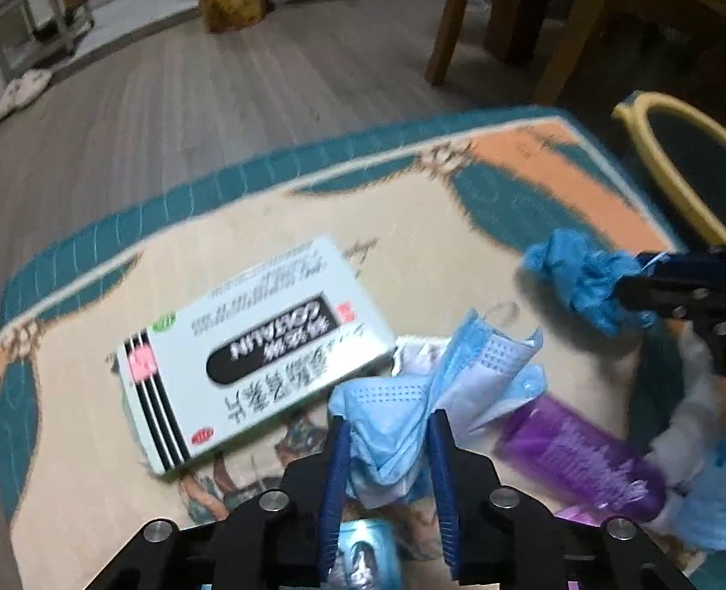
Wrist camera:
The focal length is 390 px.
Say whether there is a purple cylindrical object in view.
Yes, there is a purple cylindrical object on the right.
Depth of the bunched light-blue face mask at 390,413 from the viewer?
0.135 m
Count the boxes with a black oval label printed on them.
One
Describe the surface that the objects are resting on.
A patterned beige and teal covering
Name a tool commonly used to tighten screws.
A screwdriver
